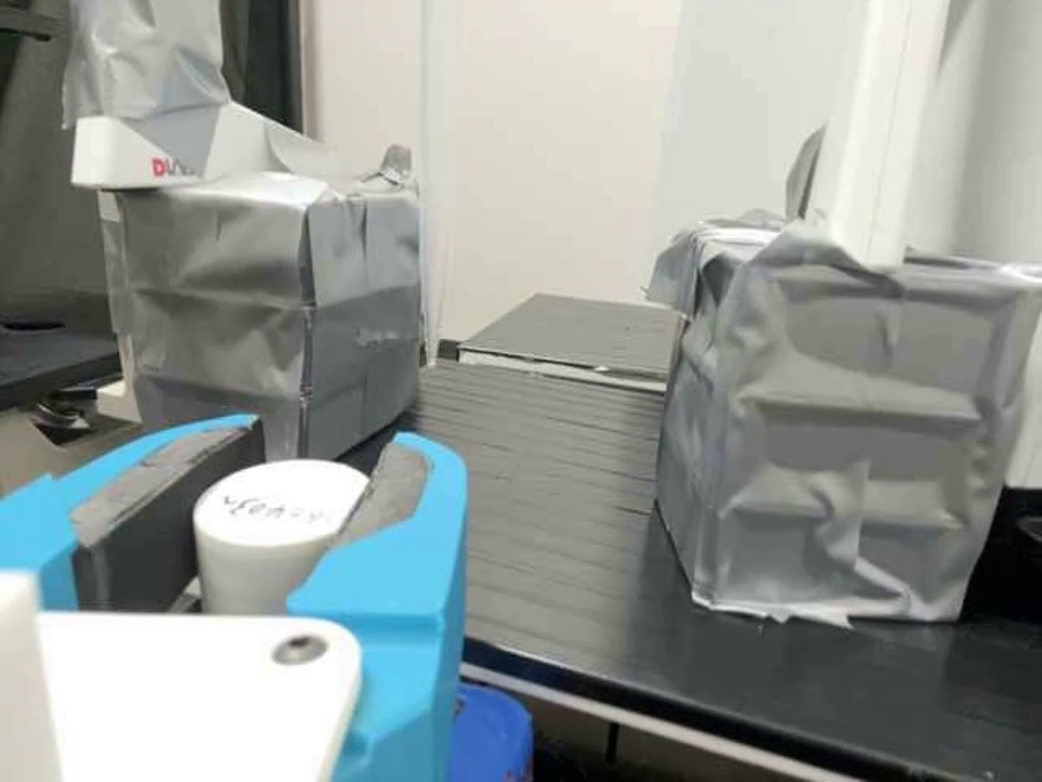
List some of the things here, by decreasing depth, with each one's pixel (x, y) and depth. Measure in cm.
silver tape-covered box: [290, 300]; 27.2 cm
silver tape-covered box: [134, 59]; 26.3 cm
silver tape-covered box: [837, 439]; 21.6 cm
blue plastic container: [492, 740]; 18.9 cm

